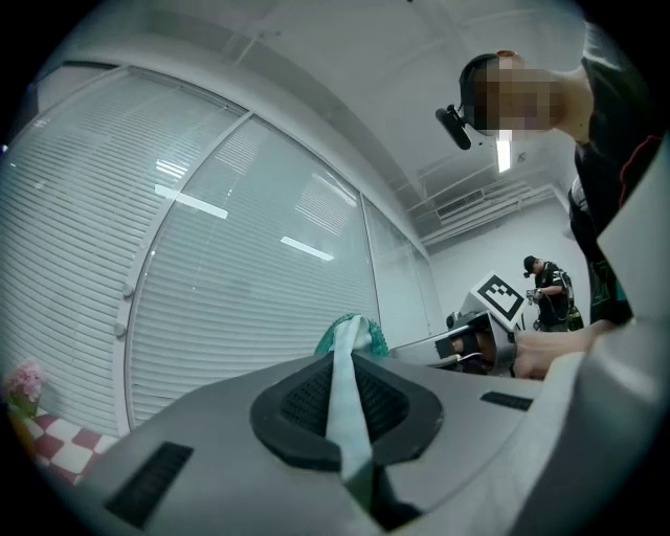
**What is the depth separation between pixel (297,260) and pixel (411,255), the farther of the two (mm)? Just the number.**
1294

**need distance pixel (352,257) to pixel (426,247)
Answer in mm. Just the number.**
2759

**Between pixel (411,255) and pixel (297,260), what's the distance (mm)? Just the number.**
1734

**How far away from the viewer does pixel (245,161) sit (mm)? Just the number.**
593

